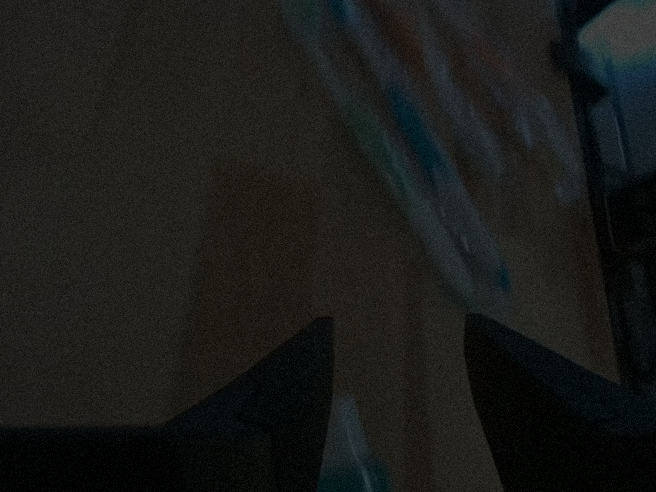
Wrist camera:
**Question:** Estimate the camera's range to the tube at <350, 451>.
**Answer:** Approximately 5.8 inches.

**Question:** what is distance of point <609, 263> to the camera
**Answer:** Approximately 10.1 inches.

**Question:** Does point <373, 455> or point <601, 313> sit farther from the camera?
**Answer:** Point <601, 313>.

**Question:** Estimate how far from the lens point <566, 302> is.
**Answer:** Approximately 9.3 inches.

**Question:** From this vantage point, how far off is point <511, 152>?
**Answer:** Approximately 10.2 inches.

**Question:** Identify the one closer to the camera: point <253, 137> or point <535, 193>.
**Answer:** Point <253, 137>.

